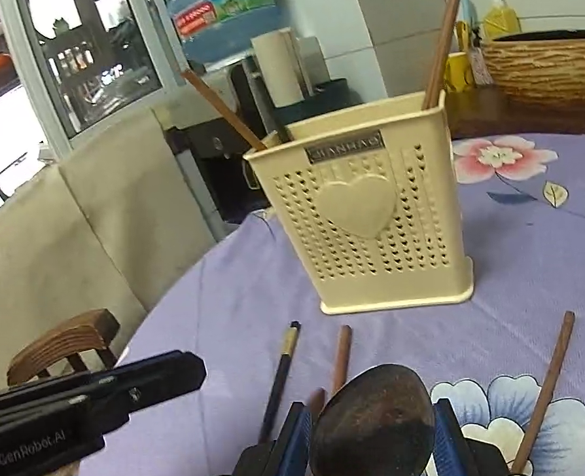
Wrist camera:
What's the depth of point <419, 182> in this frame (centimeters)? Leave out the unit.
25.3

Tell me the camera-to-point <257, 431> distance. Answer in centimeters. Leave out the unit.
26.2

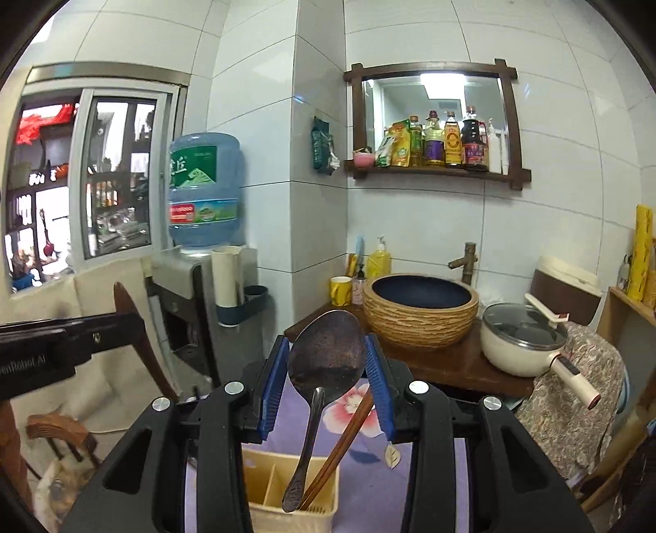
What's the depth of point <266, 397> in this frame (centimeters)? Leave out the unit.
7.7

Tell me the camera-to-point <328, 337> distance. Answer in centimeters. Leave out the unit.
11.6

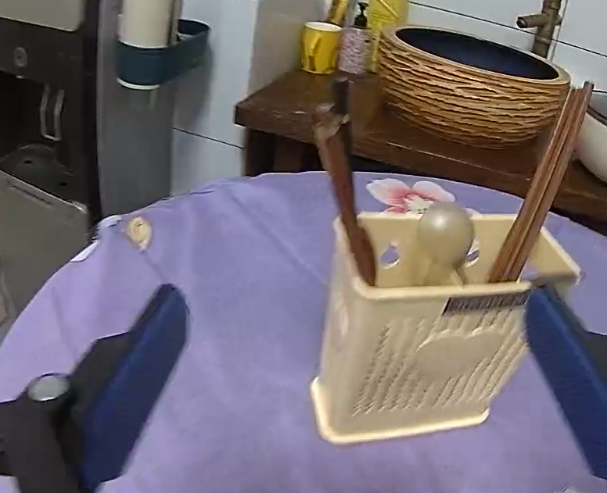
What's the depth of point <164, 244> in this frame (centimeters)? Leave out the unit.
46.8

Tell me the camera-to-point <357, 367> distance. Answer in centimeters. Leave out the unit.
27.2

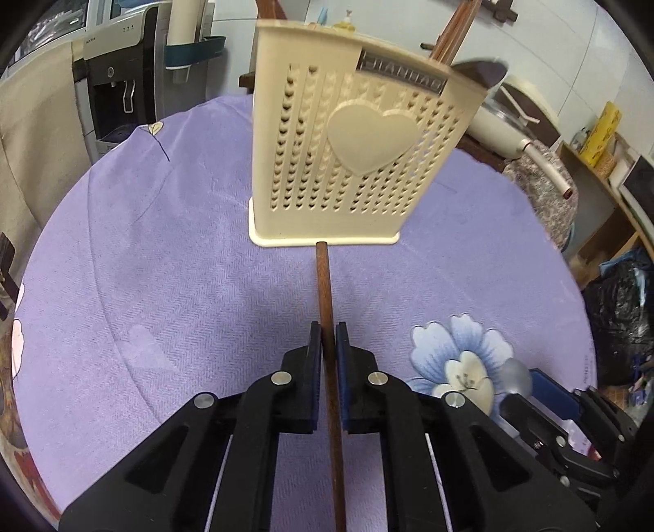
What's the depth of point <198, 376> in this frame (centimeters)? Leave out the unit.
12.3

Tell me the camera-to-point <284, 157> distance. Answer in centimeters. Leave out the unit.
13.2

